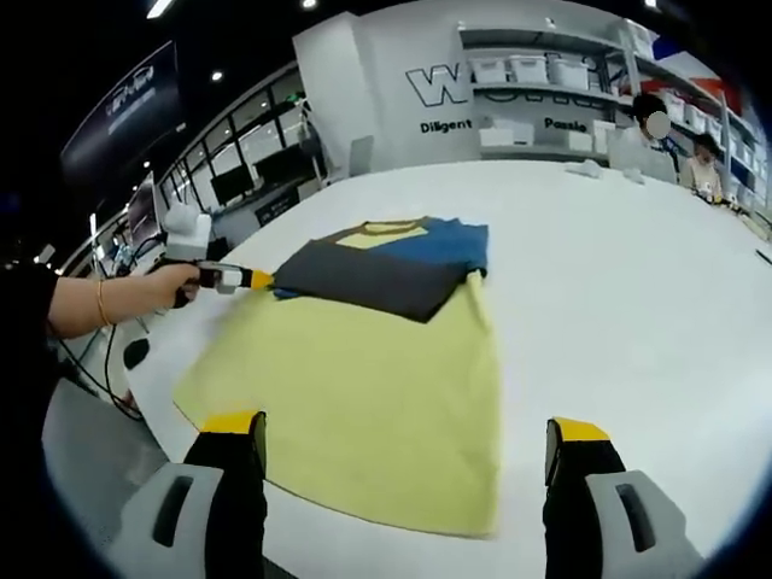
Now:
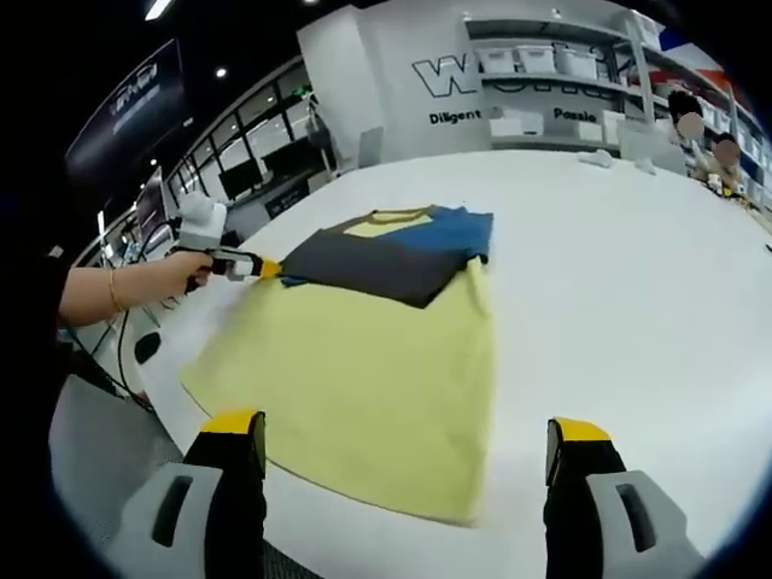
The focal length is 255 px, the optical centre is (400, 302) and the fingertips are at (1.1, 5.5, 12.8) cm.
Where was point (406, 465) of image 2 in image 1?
[408, 482]
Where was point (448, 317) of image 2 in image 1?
[449, 332]
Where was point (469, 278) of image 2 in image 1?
[470, 291]
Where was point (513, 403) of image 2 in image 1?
[516, 414]
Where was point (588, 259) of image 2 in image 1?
[579, 271]
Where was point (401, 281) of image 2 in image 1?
[399, 295]
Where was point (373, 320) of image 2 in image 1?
[369, 334]
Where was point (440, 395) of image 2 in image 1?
[443, 410]
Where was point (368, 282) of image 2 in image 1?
[365, 296]
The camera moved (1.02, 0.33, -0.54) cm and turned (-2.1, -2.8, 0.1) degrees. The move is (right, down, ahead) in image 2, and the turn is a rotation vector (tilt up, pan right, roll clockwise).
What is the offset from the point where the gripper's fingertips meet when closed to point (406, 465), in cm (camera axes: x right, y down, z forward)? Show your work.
Match in image 1: (408, 482)
Lens distortion: too large to triangulate
Depth by eye ≈ 13.6 cm
Right of the camera ≈ 0.4 cm
Down from the camera ≈ 10.2 cm
From the fingertips = (right, down, depth) - fingertips = (0.4, 10.2, 13.6) - (1.1, 5.5, 12.8) = (-0.7, 4.7, 0.8) cm
If I closed now, would that point be between the fingertips? no
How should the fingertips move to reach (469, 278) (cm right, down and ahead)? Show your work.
Match in image 1: (470, 291)
Lens distortion: too large to triangulate
Depth by eye ≈ 26.2 cm
Right of the camera ≈ 7.4 cm
Down from the camera ≈ -2.6 cm
From the fingertips = (right, down, depth) - fingertips = (7.4, -2.6, 26.2) - (1.1, 5.5, 12.8) = (6.3, -8.1, 13.4) cm
If I closed now, would that point be between the fingertips? no
